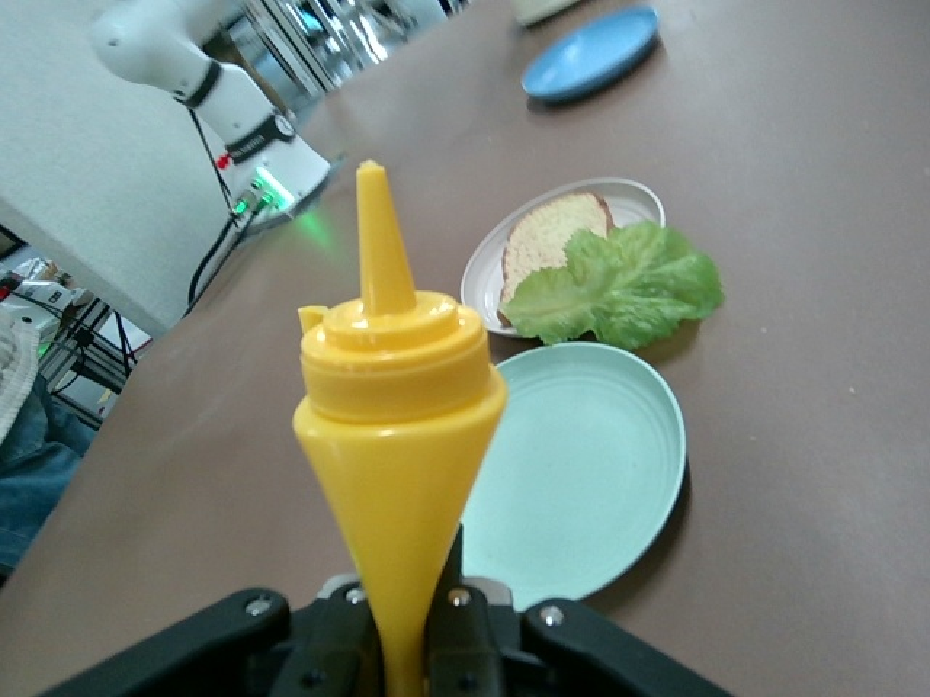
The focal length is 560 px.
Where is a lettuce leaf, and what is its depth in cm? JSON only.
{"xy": [628, 283], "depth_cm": 43.5}
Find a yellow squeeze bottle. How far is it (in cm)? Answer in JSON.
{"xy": [398, 413], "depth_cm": 11.3}
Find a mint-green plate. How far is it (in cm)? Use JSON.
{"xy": [583, 471], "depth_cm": 37.8}
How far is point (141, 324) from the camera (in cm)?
109.6
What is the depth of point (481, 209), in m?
0.691
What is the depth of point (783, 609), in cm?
27.4
